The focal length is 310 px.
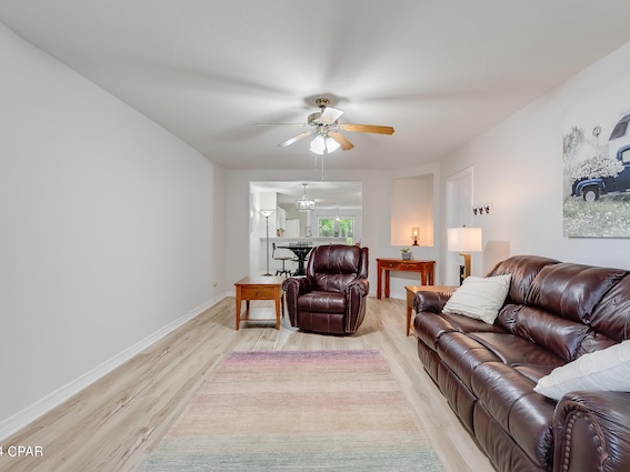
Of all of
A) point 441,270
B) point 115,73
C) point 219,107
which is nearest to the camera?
point 115,73

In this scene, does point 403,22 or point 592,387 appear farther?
point 403,22

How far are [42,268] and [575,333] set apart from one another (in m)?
3.39

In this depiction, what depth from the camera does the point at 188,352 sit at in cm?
311

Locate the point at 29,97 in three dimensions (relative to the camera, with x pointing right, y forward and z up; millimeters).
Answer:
(-1862, 2028, 906)

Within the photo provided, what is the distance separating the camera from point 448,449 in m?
1.70

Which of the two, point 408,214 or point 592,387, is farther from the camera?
point 408,214

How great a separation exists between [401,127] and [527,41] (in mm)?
1625

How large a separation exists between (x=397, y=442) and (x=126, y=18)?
9.44ft

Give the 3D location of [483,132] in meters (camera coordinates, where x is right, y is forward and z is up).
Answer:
(2.06, 3.73, 1.26)

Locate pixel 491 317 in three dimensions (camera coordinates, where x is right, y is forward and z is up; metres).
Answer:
(1.42, 2.45, -0.65)

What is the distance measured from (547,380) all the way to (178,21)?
2.62 metres

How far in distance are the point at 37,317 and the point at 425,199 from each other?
5.71 metres

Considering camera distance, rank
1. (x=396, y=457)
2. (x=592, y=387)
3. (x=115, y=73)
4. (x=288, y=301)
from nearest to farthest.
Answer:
(x=592, y=387)
(x=396, y=457)
(x=115, y=73)
(x=288, y=301)

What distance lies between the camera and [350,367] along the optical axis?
2.75m

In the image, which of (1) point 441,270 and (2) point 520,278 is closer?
(2) point 520,278

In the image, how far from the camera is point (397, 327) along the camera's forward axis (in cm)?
394

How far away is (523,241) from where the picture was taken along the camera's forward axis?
302cm

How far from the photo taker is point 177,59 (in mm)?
2193

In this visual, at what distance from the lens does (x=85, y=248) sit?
2483 millimetres

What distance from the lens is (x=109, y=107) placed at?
2.75 meters

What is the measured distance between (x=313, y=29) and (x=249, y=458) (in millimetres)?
2463

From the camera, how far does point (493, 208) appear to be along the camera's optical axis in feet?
11.6
